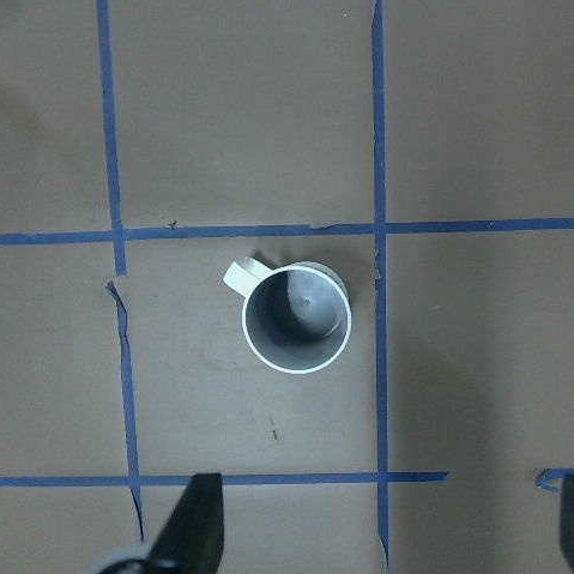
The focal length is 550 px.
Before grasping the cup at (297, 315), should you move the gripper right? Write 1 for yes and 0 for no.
0
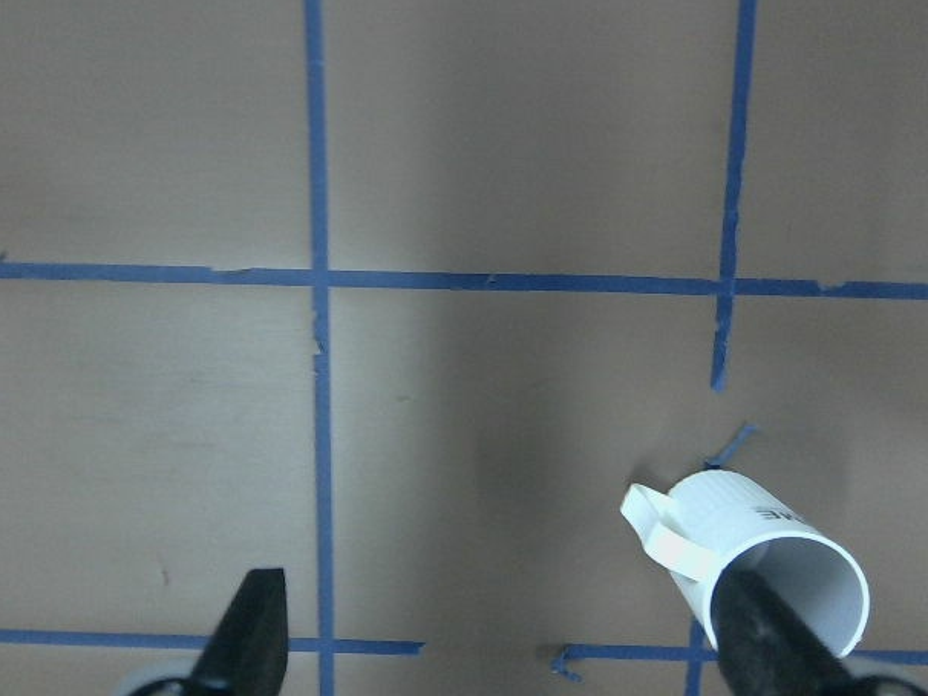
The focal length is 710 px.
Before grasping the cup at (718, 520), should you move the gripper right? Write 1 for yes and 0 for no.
1
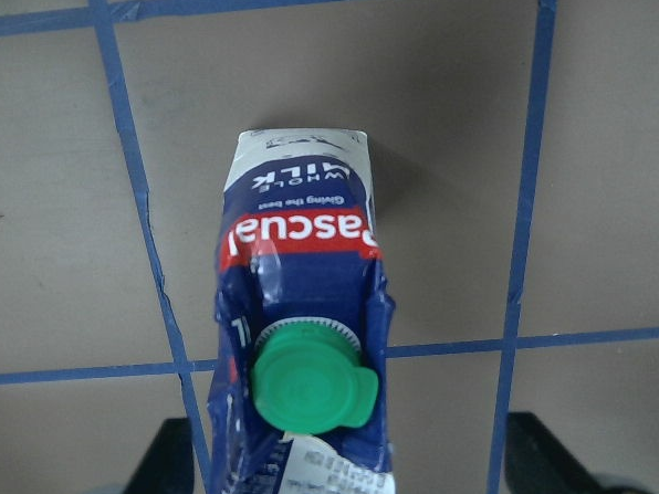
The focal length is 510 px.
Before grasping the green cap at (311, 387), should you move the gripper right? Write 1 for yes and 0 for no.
0
